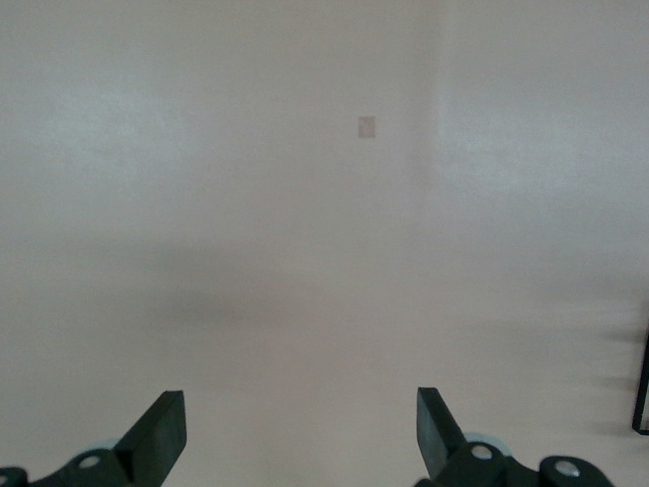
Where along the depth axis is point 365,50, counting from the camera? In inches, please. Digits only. 21.3
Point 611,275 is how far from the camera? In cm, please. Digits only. 57.3
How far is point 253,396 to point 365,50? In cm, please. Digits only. 53.9
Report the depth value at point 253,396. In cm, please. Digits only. 61.6
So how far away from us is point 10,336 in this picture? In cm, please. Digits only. 61.5
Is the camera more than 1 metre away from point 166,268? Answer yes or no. no
